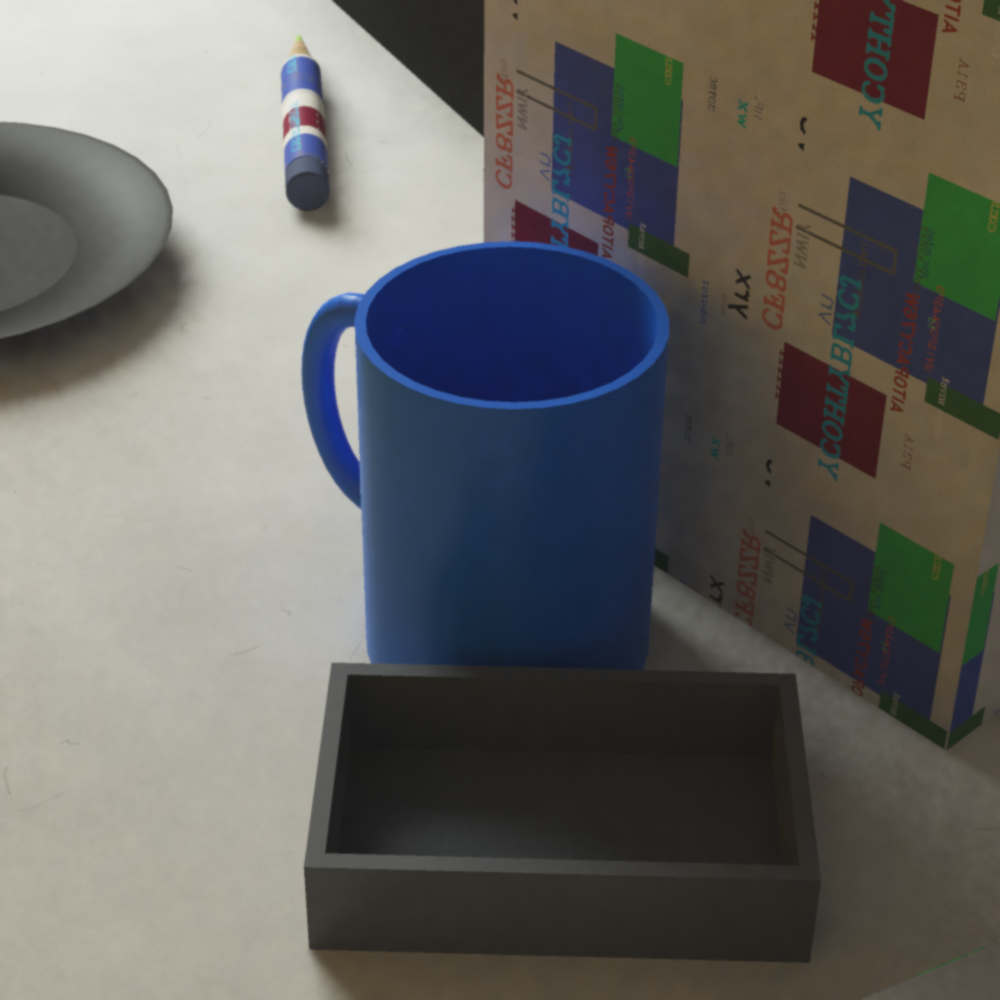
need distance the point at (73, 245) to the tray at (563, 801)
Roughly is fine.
About 34 cm

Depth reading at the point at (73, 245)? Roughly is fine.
About 83 cm

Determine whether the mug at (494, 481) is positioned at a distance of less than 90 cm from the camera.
Yes

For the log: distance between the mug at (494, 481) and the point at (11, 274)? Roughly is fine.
About 31 cm

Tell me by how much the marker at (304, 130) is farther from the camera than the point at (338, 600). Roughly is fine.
About 21 cm

